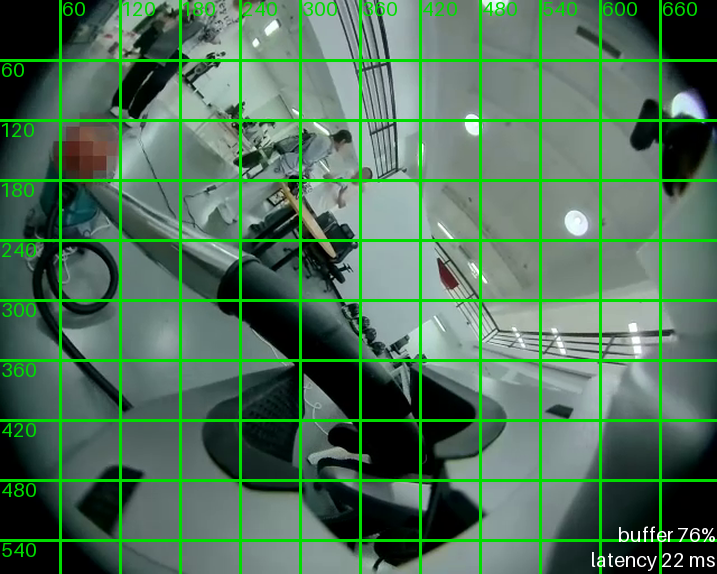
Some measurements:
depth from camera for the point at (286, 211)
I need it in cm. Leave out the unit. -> 181
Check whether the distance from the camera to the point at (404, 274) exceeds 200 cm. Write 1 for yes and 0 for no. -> 1
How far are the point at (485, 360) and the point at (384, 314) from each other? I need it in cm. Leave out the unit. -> 290
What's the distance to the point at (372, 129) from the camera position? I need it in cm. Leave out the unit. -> 317
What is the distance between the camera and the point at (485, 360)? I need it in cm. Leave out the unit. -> 349
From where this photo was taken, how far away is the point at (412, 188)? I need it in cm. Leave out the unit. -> 446
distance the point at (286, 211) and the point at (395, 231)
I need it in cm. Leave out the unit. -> 312
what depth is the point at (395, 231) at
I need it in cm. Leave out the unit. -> 429
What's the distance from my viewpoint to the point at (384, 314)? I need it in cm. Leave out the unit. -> 405
